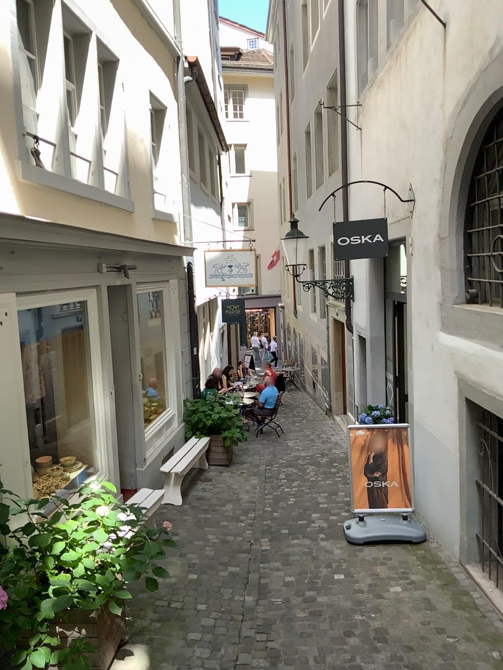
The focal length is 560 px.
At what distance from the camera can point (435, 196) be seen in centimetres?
474

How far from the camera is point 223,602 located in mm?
4410

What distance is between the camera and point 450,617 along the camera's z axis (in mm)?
4055

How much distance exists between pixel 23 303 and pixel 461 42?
3752 mm

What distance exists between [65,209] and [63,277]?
58 cm

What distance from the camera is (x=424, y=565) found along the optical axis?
489cm

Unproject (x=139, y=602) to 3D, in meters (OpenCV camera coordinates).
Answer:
(-0.88, 2.09, 4.34)

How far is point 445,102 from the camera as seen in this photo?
432 cm

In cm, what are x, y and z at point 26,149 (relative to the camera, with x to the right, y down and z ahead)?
(-170, -139, 421)

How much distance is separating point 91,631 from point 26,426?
1497mm

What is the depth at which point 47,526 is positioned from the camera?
11.2 ft

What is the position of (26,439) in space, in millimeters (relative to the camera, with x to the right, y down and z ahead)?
(-1654, 780, 4082)

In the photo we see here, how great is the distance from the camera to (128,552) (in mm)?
3785

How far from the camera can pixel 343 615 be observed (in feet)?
13.7

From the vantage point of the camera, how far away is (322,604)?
4328 millimetres
